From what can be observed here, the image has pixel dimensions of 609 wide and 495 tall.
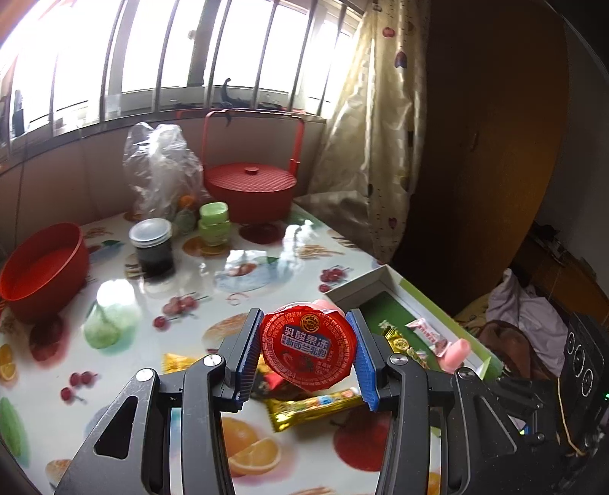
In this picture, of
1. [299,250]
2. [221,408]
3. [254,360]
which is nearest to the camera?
[221,408]

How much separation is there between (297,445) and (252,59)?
0.815 meters

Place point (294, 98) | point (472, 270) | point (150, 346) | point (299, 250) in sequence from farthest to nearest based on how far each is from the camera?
point (472, 270) → point (294, 98) → point (299, 250) → point (150, 346)

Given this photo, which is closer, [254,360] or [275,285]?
[254,360]

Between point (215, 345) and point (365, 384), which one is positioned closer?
point (365, 384)

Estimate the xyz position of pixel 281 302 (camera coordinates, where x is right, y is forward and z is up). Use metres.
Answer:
(-0.028, 0.321, -0.065)

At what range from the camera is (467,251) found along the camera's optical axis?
2.731ft

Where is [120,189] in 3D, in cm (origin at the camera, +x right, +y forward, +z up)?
(-42.4, 40.9, 15.5)

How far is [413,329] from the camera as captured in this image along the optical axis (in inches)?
12.08

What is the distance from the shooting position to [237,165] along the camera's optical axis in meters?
0.546

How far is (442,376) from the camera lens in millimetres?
67

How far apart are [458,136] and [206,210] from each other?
0.954 metres

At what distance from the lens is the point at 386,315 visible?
330 mm

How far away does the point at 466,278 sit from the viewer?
864 millimetres

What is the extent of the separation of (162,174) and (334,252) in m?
0.350

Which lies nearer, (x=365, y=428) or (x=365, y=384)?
(x=365, y=384)

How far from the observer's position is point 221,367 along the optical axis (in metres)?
0.074

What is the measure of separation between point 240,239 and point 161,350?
0.251m

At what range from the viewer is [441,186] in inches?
32.76

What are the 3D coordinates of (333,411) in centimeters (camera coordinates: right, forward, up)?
(3.1, 19.2, -15.4)

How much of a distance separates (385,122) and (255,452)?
0.843 m

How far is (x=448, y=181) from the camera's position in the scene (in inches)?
31.65
